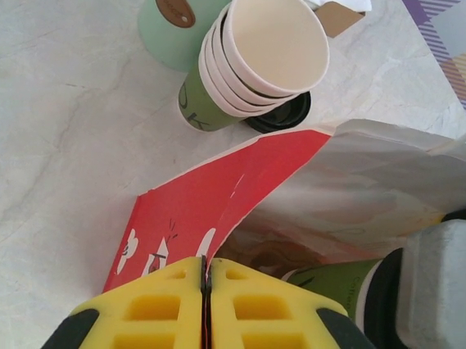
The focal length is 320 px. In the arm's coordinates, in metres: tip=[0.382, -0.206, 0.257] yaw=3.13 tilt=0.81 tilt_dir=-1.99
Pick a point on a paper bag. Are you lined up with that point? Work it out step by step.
Paper bag: pixel (271, 183)
Spot straight below the gripper: (109, 253)
Error right in the image: about 0.015 m
Error up in the image: about 0.025 m
Image right, in the arm's axes = (cos(yaw), sin(yaw)) = (cos(3.13), sin(3.13)) = (-1.000, 0.012)
Image up, in the arm's axes = (-sin(yaw), cos(yaw)) = (-0.012, -1.000)
Move = error right * image right + error up * image up = 0.015 * (-1.000, 0.012) + 0.025 * (-0.012, -1.000) = (-0.015, -0.025) m
Target = tip + move = (0.382, -0.206) + (-0.015, -0.025) = (0.367, -0.231) m
Length of the move = sqrt((-0.015)^2 + (-0.025)^2) = 0.029 m
Lined up (within 0.02 m)? 0.029 >= 0.02, so no
